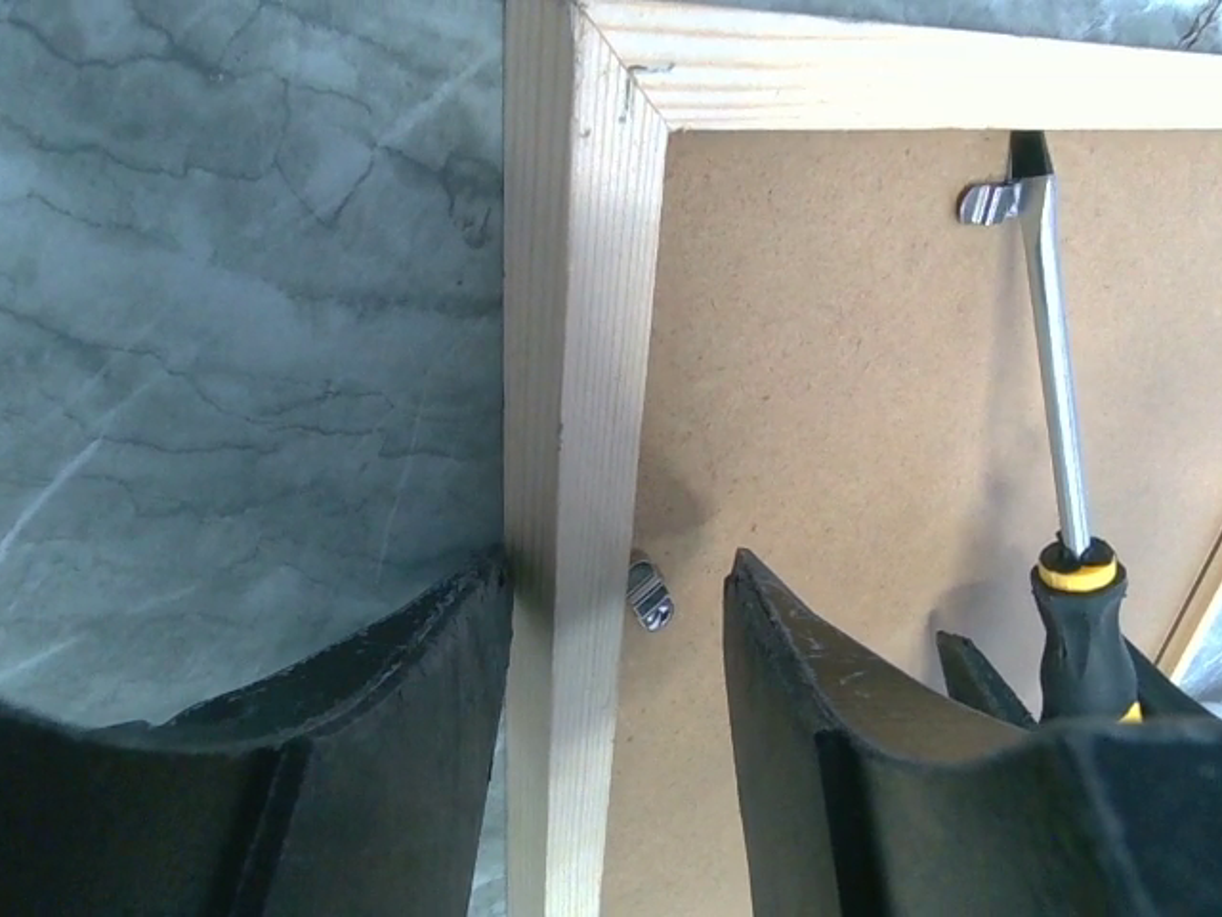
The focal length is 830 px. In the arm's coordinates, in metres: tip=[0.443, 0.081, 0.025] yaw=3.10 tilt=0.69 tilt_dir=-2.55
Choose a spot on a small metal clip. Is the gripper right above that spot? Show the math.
Small metal clip: pixel (652, 589)
Going straight down, the gripper lands at: (616, 560)
Gap right in the picture ≈ 0.012 m
Gap up in the picture ≈ -0.014 m
Picture right, in the arm's axes = (cos(yaw), sin(yaw)) = (cos(3.10), sin(3.10)) = (-0.999, 0.042)
Picture up, in the arm's axes = (-sin(yaw), cos(yaw)) = (-0.042, -0.999)
Move = gap right × picture right + gap up × picture up = 0.012 × (-0.999, 0.042) + (-0.014) × (-0.042, -0.999) = (-0.011, 0.014) m
New position = tip + move = (0.443, 0.081) + (-0.011, 0.014) = (0.432, 0.095) m
Distance to move = √((-0.011)² + 0.014²) = 0.018 m
Lined up (within 0.02 m)? 0.018 < 0.02, so yes
